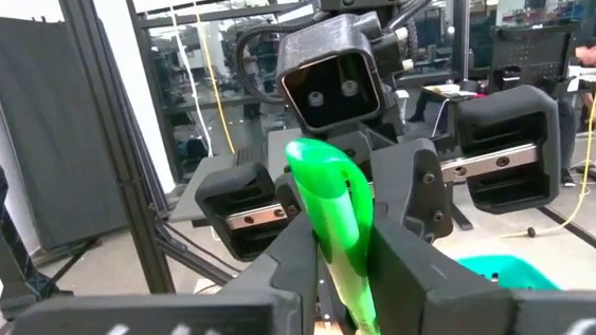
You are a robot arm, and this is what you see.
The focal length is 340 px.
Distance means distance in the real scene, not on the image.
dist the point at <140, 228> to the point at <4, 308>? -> 12.1 inches.
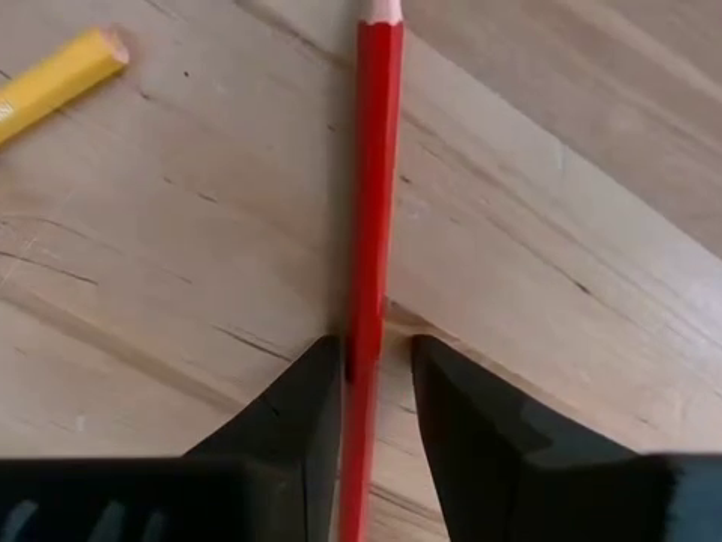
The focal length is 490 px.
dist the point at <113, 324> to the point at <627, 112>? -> 4.4 inches.
